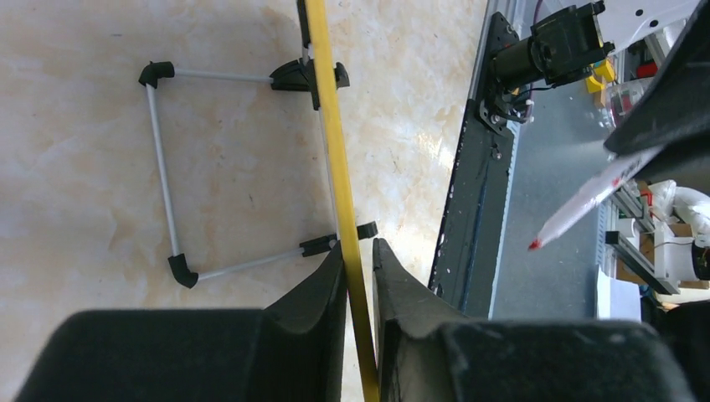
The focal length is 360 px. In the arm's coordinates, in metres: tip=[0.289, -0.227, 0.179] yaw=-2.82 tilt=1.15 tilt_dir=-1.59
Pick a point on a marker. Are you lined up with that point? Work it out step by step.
Marker: pixel (625, 167)
Spot straight below the gripper: (234, 254)
Gap right in the image ~ 0.085 m
Gap up in the image ~ 0.033 m
Image right, in the arm's axes = (cos(yaw), sin(yaw)) = (cos(-2.82), sin(-2.82)) = (-0.949, -0.316)
Image up, in the arm's axes = (-sin(yaw), cos(yaw)) = (0.316, -0.949)
Move = gap right * image right + gap up * image up = 0.085 * (-0.949, -0.316) + 0.033 * (0.316, -0.949) = (-0.070, -0.058) m
New position = tip + move = (0.289, -0.227) + (-0.070, -0.058) = (0.219, -0.285) m
Length of the move = sqrt((-0.070)**2 + (-0.058)**2) = 0.091 m
Lined up (within 0.02 m)? 0.091 >= 0.02, so no
